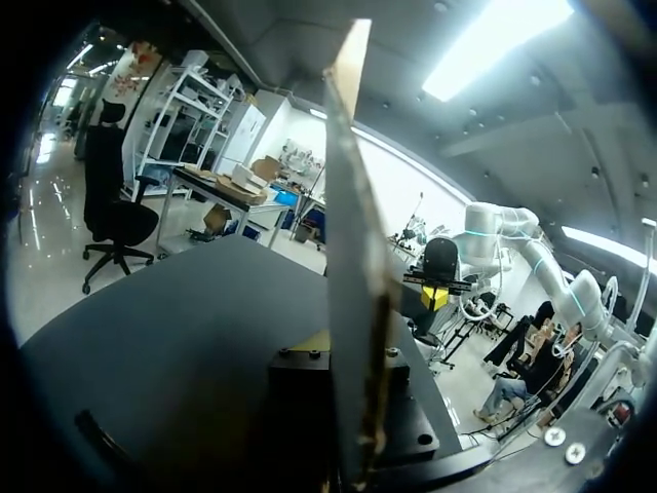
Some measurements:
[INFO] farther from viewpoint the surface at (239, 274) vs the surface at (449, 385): surface at (449, 385)
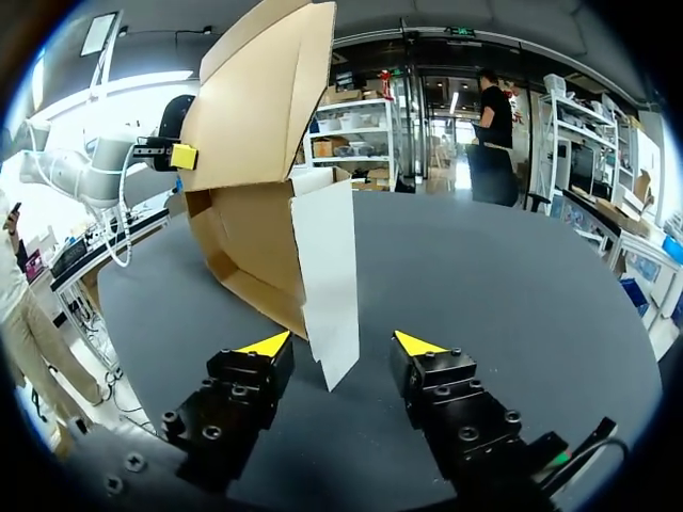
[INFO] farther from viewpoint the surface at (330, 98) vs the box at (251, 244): surface at (330, 98)
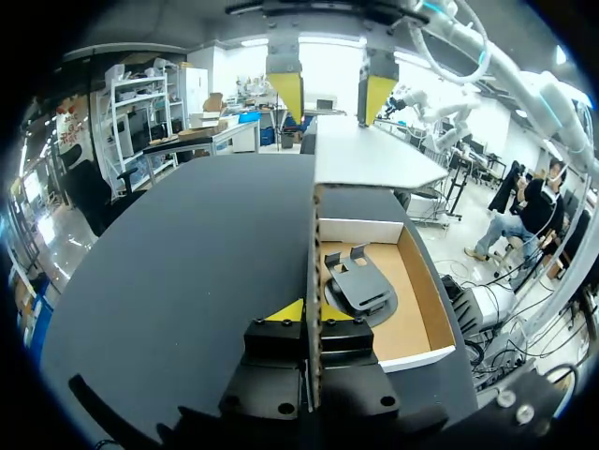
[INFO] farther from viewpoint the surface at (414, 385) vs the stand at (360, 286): stand at (360, 286)
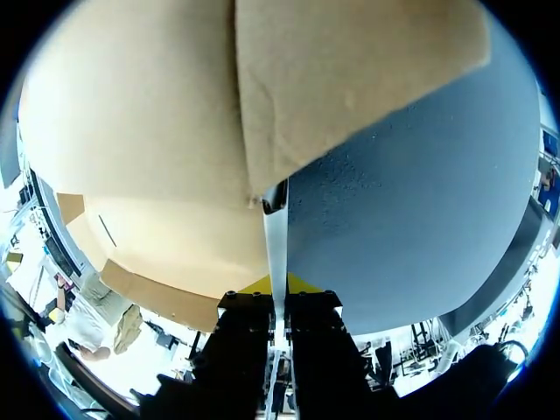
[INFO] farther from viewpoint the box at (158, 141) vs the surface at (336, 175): surface at (336, 175)
